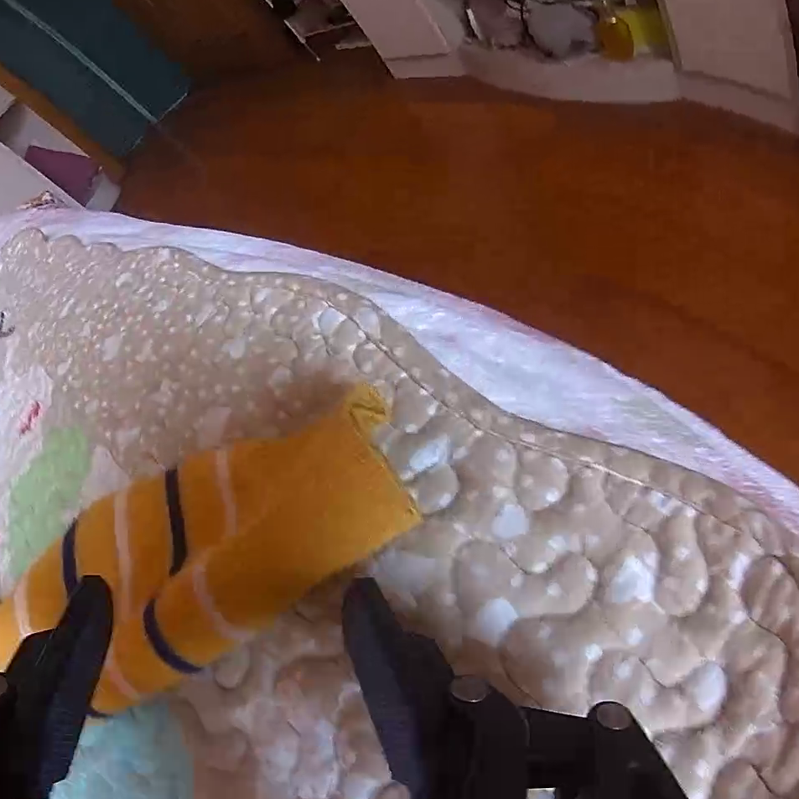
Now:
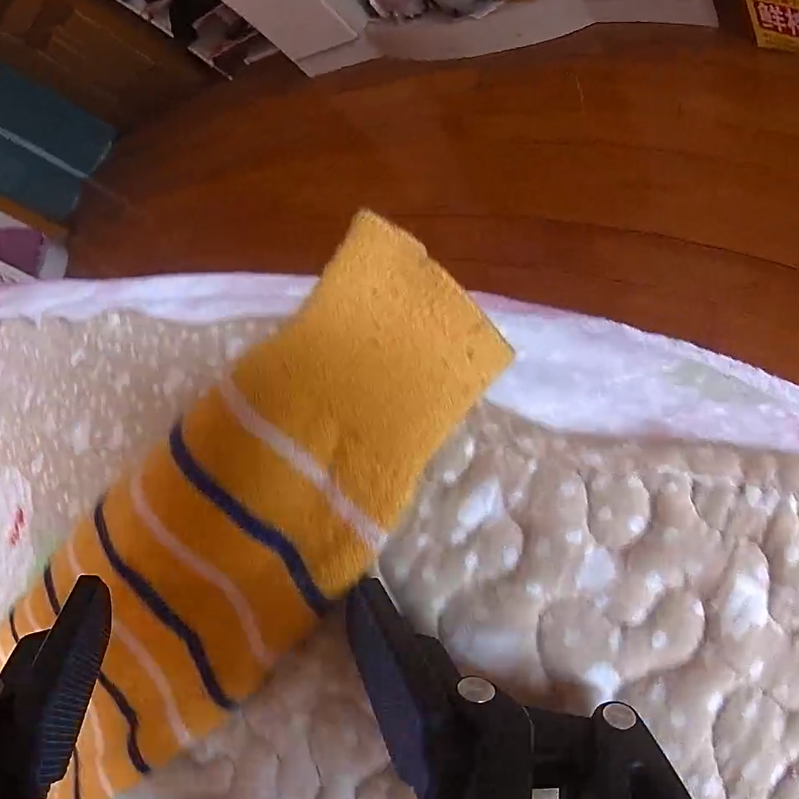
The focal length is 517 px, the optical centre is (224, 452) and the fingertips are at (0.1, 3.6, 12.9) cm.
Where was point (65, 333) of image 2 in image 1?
[114, 257]
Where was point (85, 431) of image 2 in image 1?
[116, 343]
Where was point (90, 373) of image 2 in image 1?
[131, 295]
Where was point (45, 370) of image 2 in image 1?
[89, 286]
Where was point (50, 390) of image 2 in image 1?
[91, 303]
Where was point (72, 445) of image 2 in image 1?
[102, 353]
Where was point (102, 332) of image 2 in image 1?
[151, 263]
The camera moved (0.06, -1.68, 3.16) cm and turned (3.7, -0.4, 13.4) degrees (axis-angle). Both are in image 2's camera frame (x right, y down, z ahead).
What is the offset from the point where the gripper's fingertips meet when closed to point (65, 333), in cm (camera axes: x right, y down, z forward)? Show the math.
In image 1: (114, 257)
Lens distortion: too large to triangulate
Depth by eye ≈ 32.9 cm
Right of the camera ≈ -10.7 cm
Down from the camera ≈ -8.0 cm
Offset = (right, down, depth) - fingertips = (-10.7, -8.0, 32.9) - (0.1, 3.6, 12.9) = (-10.8, -11.6, 20.0) cm
Between the fingers? no
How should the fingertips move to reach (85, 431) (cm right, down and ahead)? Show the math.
In image 1: (116, 343)
Lens distortion: too large to triangulate
Depth by eye ≈ 25.3 cm
Right of the camera ≈ -7.0 cm
Down from the camera ≈ -1.0 cm
Offset = (right, down, depth) - fingertips = (-7.0, -1.0, 25.3) - (0.1, 3.6, 12.9) = (-7.1, -4.6, 12.4) cm
Between the fingers? no
